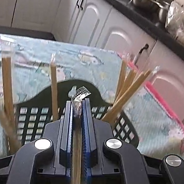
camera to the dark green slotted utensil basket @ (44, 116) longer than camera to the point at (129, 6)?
Nope.
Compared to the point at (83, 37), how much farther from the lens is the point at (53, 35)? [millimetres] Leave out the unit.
522
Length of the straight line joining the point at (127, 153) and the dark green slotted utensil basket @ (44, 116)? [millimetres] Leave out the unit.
192
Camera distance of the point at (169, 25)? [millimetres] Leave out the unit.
653
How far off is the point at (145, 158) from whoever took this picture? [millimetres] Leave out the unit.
80
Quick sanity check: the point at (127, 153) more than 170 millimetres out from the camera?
Nope.
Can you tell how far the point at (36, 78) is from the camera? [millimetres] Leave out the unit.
462
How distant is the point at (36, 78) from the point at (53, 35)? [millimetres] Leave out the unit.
1438
